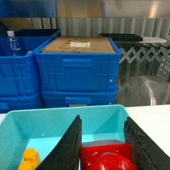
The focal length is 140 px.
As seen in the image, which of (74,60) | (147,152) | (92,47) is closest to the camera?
(147,152)

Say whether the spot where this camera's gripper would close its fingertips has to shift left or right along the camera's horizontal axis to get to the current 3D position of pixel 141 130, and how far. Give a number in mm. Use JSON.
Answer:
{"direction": "right", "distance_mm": 21}

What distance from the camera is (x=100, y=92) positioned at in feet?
1.868

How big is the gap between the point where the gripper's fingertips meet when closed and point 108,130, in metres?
0.347

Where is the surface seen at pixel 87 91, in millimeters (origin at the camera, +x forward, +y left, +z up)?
(571, -12, -27)

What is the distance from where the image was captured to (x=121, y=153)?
0.266 ft

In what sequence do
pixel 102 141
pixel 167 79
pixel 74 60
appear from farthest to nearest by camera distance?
pixel 167 79, pixel 74 60, pixel 102 141

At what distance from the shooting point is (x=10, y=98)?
20.93 inches

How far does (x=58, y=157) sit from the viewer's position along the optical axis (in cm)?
6.4

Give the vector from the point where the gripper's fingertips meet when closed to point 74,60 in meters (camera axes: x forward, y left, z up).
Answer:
(0.401, 0.048, 0.110)

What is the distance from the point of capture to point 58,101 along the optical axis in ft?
1.925

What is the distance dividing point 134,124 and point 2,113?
1.955 ft

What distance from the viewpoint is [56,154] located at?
6.4 centimetres

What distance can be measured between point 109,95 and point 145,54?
106.0cm

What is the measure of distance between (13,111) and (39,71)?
23.4 centimetres

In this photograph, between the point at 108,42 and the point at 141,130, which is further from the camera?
the point at 108,42

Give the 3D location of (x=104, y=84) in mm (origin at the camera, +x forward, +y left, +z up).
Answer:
(556, -75, 3)

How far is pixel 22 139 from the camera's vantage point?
414mm

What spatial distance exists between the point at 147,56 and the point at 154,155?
1532mm

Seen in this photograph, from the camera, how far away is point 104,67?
0.525 metres

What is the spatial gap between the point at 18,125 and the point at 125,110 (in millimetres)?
294

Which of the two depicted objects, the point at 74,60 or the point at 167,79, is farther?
the point at 167,79

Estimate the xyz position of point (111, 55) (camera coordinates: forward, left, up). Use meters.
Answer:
(0.502, -0.092, 0.103)

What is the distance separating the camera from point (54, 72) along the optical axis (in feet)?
1.762

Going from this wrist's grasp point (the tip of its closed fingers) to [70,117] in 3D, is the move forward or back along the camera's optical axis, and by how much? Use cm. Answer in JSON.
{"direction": "forward", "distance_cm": 29.9}

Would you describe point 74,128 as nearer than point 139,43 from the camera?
Yes

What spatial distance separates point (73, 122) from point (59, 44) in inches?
24.87
